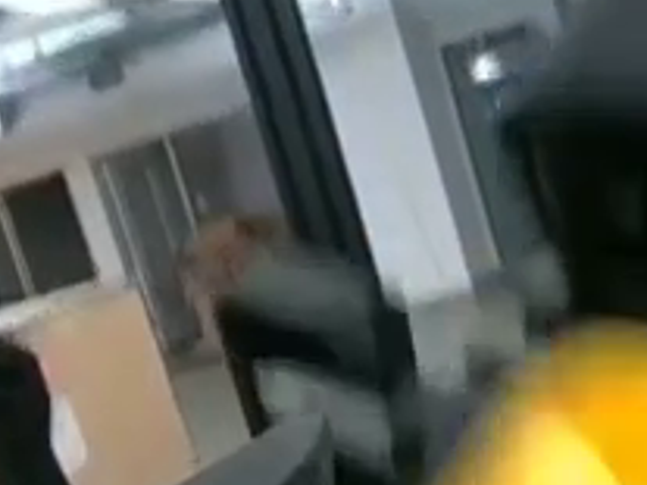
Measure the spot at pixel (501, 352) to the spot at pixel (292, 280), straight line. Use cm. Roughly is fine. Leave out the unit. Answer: 5
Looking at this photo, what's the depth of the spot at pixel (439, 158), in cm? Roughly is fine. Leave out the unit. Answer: 526
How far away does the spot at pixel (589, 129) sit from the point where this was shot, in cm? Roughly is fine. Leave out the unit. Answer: 14
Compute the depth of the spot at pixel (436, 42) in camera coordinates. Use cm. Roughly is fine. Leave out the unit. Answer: 523
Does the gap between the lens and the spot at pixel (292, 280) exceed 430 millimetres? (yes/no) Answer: No
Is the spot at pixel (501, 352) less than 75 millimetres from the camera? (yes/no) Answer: No
